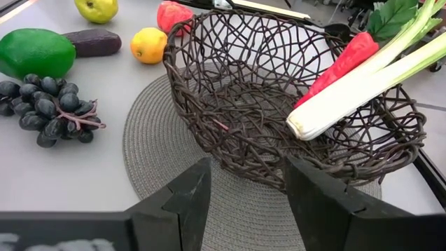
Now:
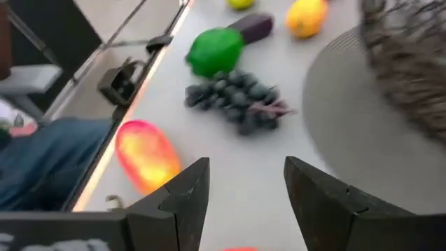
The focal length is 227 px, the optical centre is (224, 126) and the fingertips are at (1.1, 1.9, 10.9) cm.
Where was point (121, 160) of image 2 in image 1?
out of view
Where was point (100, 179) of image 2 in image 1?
out of view
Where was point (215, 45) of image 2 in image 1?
[35, 47]
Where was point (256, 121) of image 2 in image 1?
[62, 132]
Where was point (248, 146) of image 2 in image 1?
[48, 159]
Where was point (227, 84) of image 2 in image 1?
[36, 89]
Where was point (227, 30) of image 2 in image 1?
[56, 35]
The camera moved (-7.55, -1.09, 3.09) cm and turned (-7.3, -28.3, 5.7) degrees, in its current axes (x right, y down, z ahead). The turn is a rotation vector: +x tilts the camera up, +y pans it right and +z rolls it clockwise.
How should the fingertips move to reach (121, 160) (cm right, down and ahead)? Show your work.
In image 1: out of view, so can't triangulate
Depth ≈ 24.2 cm
Right of the camera = (x - centre x) * depth / focal length = (121 - 224) * 24.2 / 227 = -11.0 cm
Down from the camera = (y - centre y) * depth / focal length = (160 - 126) * 24.2 / 227 = 3.6 cm
From the fingertips = (right, down, depth) - fingertips = (-11.0, 3.6, 24.2) - (1.1, 1.9, 10.9) = (-12.1, 1.7, 13.3) cm
If I closed now, would that point be between the fingertips? no
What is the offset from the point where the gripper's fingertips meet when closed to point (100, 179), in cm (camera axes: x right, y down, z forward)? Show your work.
In image 1: out of view, so can't triangulate
Depth ≈ 29.6 cm
Right of the camera ≈ -16.4 cm
Down from the camera ≈ 7.1 cm
From the fingertips = (right, down, depth) - fingertips = (-16.4, 7.1, 29.6) - (1.1, 1.9, 10.9) = (-17.5, 5.2, 18.7) cm
If I closed now, would that point be between the fingertips? no
